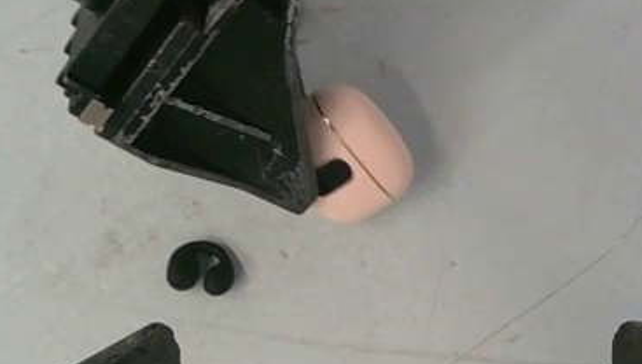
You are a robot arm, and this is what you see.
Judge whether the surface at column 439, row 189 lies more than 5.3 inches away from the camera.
Yep.
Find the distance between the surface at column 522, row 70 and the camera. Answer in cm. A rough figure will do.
32 centimeters.
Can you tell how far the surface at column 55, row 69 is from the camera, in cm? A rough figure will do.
35 centimeters.
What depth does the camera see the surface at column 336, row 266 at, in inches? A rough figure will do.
12 inches.
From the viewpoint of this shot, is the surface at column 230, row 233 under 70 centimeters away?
Yep.
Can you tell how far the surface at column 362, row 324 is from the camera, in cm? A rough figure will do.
30 centimeters.
